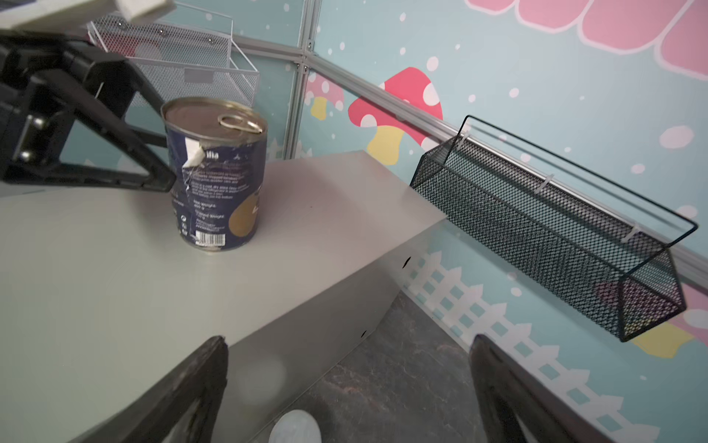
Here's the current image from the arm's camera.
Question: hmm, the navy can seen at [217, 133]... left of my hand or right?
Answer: left

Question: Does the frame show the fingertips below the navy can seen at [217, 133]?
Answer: yes

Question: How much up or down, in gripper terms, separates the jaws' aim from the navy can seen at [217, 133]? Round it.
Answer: up 2 in

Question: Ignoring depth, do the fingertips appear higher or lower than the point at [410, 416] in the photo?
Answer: higher

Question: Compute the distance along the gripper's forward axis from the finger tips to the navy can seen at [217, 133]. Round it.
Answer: 5 in

